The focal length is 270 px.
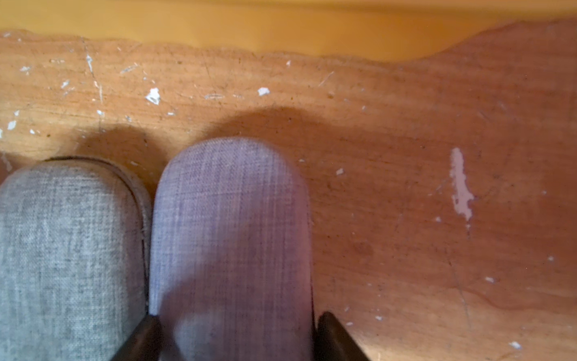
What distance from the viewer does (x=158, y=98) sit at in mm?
117

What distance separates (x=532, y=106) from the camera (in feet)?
0.438

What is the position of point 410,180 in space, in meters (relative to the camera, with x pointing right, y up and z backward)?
(0.051, 0.000, -0.130)

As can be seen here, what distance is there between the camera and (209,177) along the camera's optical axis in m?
0.088

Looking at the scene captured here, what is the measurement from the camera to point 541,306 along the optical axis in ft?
0.448

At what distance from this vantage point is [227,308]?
84 mm

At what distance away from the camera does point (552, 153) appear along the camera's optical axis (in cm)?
13.5

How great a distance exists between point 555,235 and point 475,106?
60 mm

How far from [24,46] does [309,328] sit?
170mm

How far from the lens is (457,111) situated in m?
0.131

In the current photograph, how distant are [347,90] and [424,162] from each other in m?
0.044

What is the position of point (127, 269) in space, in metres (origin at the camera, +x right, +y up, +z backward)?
(-0.058, -0.030, -0.090)

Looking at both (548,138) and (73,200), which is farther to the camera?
(548,138)

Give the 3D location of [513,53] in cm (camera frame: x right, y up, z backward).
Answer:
(9.2, 5.0, -13.2)

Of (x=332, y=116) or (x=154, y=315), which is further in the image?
(x=332, y=116)

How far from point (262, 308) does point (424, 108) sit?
0.338 feet

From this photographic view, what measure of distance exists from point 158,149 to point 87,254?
5.0 centimetres

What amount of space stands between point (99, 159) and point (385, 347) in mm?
145

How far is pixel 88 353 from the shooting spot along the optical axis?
8.7 centimetres

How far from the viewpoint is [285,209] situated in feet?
0.300

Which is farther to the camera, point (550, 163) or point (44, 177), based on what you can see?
point (550, 163)
